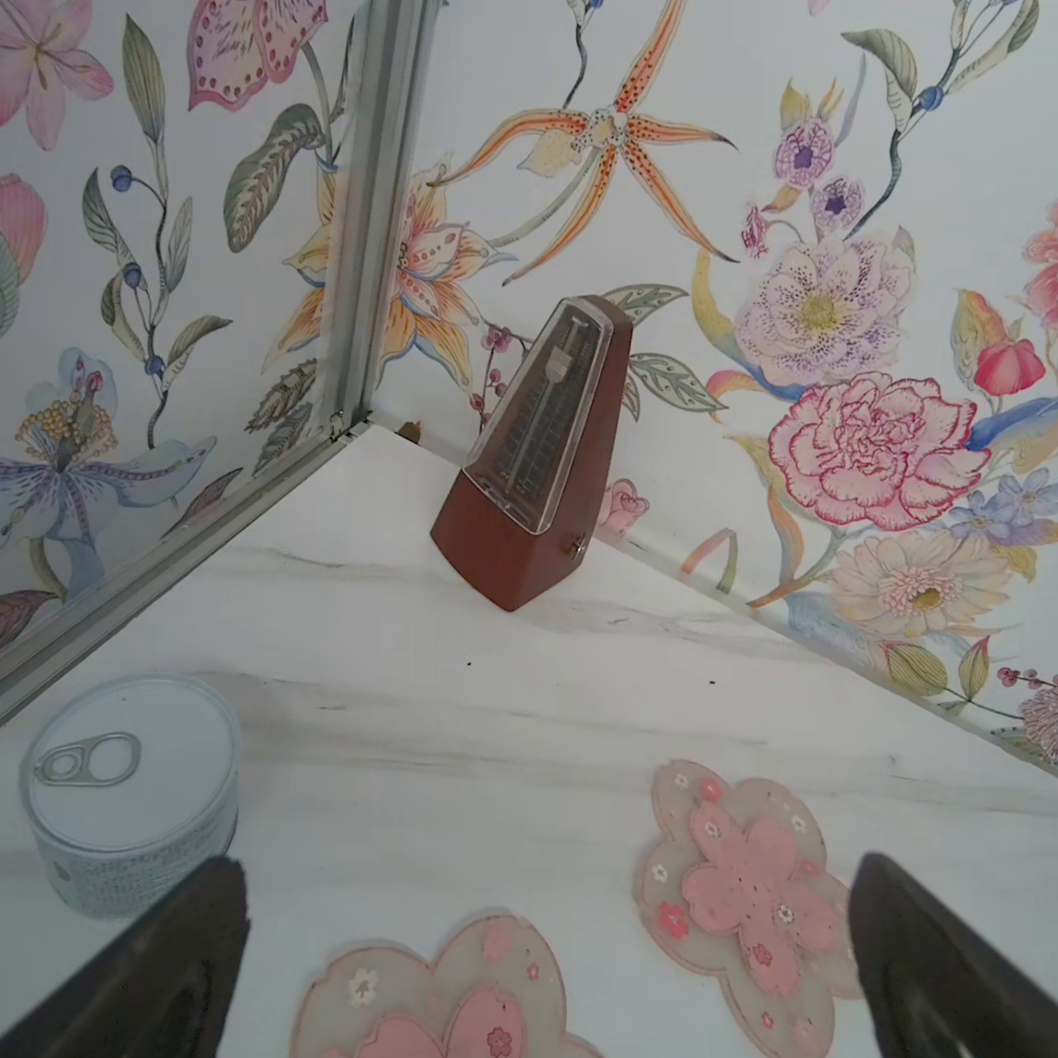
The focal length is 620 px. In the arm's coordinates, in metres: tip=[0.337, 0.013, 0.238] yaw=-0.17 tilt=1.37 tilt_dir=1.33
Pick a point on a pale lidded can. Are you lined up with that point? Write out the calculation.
Pale lidded can: at (129, 787)
Spot straight below the gripper: below the image
Gap right in the image ≈ -0.112 m
Gap up in the image ≈ 0.093 m
Image right, in the arm's axes = (cos(yaw), sin(yaw)) = (cos(-0.17), sin(-0.17)) = (0.986, -0.169)
Image up, in the arm's axes = (-sin(yaw), cos(yaw)) = (0.169, 0.986)
Move = gap right · image right + gap up · image up = -0.112 · (0.986, -0.169) + 0.093 · (0.169, 0.986) = (-0.095, 0.111) m
Goal = tip + move = (0.337, 0.013) + (-0.095, 0.111) = (0.242, 0.124) m
Distance to move = √((-0.095)² + 0.111²) = 0.146 m
Lined up (within 0.02 m)? 0.146 ≥ 0.02, so no
